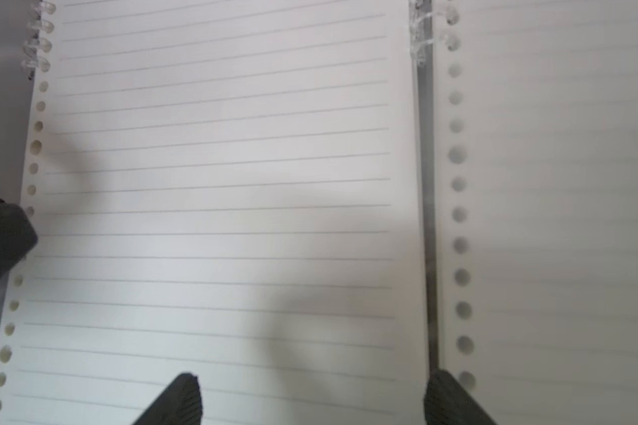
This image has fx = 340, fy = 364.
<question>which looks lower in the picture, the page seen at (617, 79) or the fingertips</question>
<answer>the fingertips</answer>
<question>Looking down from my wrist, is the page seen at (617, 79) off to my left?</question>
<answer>nope</answer>
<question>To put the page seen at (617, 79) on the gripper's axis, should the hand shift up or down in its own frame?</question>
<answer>up</answer>
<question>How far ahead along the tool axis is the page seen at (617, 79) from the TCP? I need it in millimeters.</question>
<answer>51</answer>
